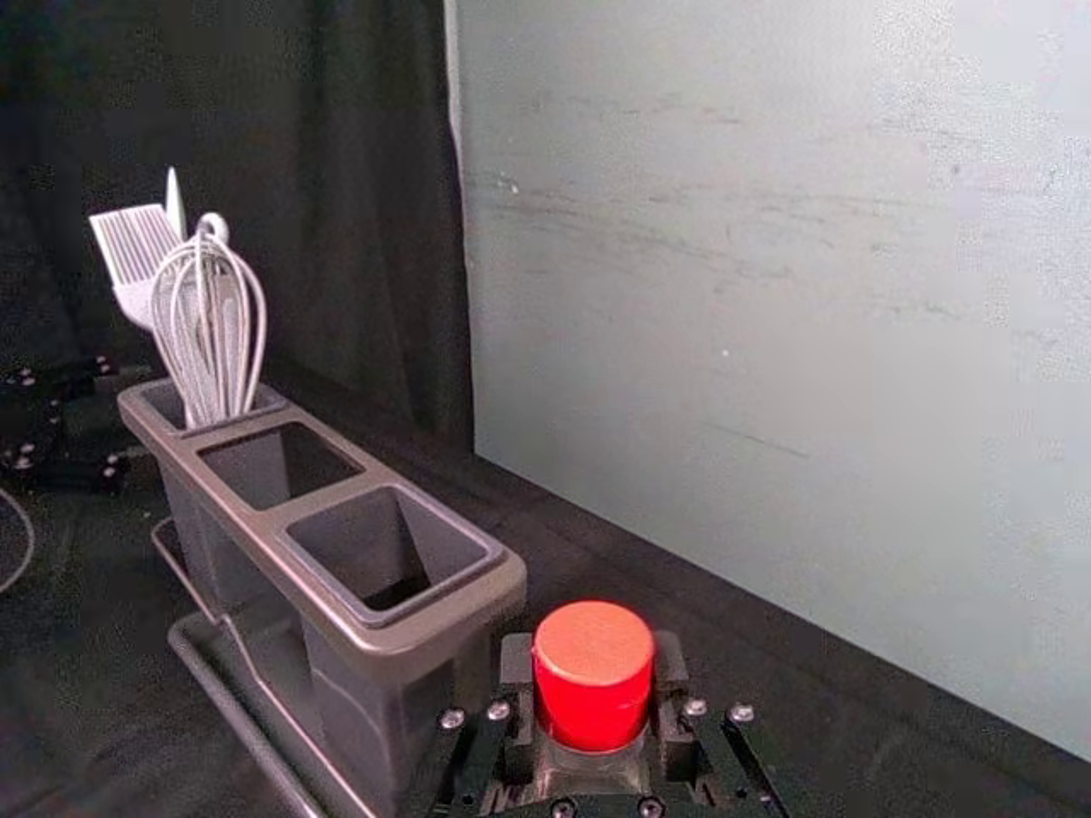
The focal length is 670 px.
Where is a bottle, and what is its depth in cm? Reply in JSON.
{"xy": [595, 670], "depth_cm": 13.9}
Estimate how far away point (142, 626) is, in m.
0.40
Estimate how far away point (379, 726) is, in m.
0.21
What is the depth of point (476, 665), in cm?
21.5
